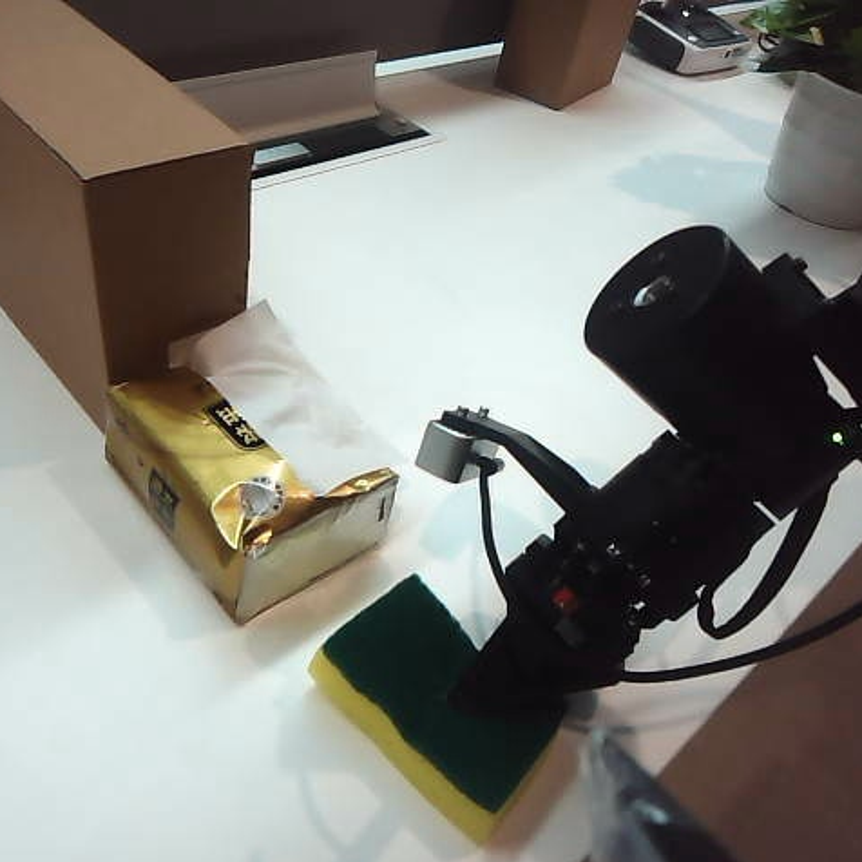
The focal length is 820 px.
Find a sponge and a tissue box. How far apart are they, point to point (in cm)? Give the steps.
Sponge: at (390, 669), depth ≈ 37.2 cm
Tissue box: at (229, 498), depth ≈ 39.3 cm
Difference across the image ≈ 10.7 cm
Depth difference = 39.3 - 37.2 = 2.1 cm
Total distance = √(difference across the image² + depth difference²) = √(10.7² + 2.1²) = 10.9 cm
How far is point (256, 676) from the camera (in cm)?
39.0
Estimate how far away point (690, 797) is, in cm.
38.0
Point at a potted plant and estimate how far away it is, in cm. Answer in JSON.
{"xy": [841, 163], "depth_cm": 81.8}
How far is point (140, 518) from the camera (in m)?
0.45
